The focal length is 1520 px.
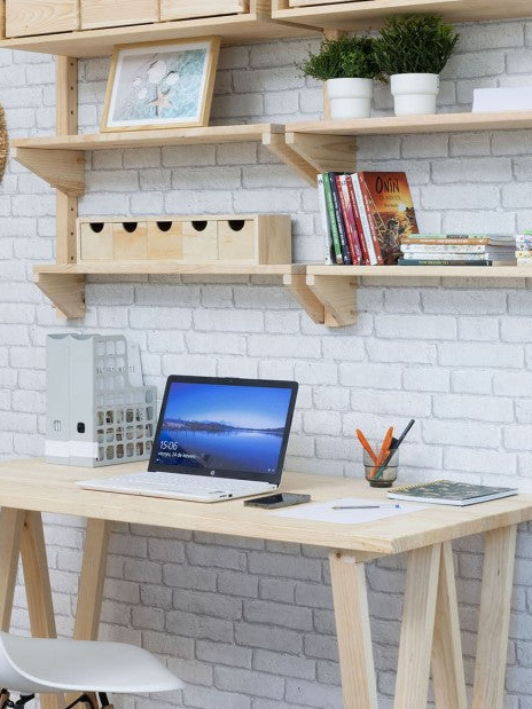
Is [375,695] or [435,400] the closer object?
[375,695]

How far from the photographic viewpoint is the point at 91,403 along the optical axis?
3.69 meters

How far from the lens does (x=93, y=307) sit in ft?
13.3

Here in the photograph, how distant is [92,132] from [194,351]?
662 millimetres

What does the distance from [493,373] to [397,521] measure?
57cm

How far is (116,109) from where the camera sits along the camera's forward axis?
12.3ft

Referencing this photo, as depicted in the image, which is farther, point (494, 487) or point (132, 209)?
point (132, 209)

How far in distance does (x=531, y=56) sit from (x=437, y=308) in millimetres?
584

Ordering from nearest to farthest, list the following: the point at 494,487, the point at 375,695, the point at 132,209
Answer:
the point at 375,695, the point at 494,487, the point at 132,209

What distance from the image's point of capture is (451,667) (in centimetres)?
311

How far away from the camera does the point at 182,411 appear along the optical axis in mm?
3557

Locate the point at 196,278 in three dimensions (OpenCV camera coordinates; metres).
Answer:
(-0.17, -0.19, 3.84)

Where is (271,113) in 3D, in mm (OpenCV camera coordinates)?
(13, -576, 3672)

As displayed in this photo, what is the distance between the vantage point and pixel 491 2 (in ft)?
10.1

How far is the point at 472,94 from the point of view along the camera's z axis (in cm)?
333

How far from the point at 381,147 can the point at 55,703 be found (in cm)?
169

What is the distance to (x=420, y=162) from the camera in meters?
3.43

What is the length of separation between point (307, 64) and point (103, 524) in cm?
127

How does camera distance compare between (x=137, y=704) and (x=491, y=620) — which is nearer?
(x=491, y=620)

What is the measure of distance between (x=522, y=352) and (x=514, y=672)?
0.71 m

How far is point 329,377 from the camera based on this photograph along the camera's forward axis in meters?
3.61

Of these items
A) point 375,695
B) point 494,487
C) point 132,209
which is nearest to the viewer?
point 375,695

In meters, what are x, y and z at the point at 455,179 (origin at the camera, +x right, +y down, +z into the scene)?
(0.42, -0.39, 3.38)
